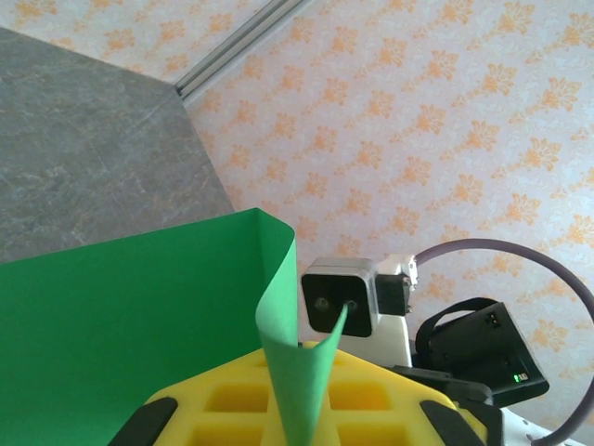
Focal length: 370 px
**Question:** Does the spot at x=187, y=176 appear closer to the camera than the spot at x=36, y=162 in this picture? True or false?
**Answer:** false

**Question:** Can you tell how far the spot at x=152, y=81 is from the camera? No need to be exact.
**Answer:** roughly 717 mm

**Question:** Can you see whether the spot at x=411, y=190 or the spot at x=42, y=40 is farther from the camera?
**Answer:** the spot at x=411, y=190

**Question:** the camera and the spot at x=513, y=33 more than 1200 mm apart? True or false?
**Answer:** false

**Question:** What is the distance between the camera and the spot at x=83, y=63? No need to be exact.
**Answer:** roughly 575 mm

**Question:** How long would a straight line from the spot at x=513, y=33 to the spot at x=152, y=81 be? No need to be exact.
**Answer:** roughly 650 mm

